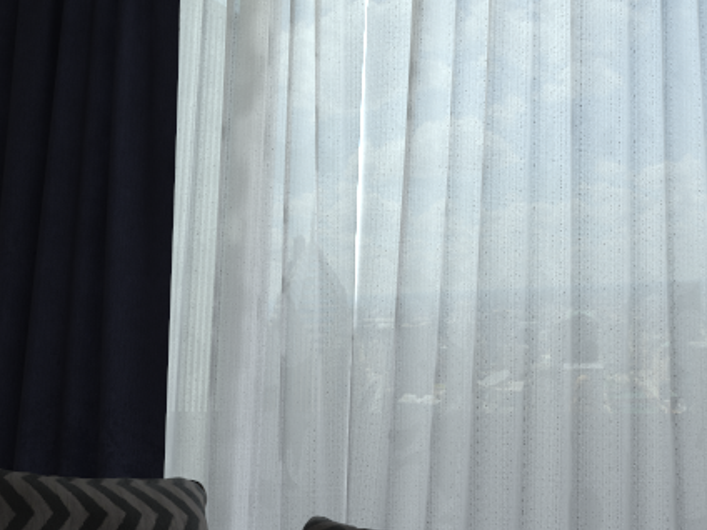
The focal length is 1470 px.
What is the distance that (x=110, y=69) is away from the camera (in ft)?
14.8

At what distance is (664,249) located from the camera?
3481mm

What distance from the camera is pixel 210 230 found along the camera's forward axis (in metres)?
4.28

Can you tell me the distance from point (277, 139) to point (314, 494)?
3.28ft

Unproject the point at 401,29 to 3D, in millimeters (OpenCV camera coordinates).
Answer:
(129, -641, 3986)

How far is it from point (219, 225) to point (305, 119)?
0.39 m

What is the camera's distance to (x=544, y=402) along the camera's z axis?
11.8 feet

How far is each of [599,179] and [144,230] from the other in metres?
1.43

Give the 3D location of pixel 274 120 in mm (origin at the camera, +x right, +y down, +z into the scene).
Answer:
(-225, -410, 4165)

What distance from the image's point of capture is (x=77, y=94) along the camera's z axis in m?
4.54

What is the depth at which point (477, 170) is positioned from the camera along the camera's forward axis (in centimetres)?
382

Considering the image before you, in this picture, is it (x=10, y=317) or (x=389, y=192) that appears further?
(x=10, y=317)

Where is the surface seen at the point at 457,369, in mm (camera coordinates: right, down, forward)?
(263, 263, 3746)

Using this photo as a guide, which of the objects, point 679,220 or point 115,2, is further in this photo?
point 115,2

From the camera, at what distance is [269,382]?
4.05 meters

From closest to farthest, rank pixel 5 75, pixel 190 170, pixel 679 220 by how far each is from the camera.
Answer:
pixel 679 220
pixel 190 170
pixel 5 75

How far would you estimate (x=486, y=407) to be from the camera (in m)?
3.63

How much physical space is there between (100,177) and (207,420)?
835 mm

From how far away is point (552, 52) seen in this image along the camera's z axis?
372 centimetres

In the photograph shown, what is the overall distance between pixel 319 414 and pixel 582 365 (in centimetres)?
80

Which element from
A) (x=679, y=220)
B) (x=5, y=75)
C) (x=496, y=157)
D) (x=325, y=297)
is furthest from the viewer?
(x=5, y=75)

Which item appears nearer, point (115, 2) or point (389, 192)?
point (389, 192)

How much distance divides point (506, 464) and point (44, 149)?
6.17 ft
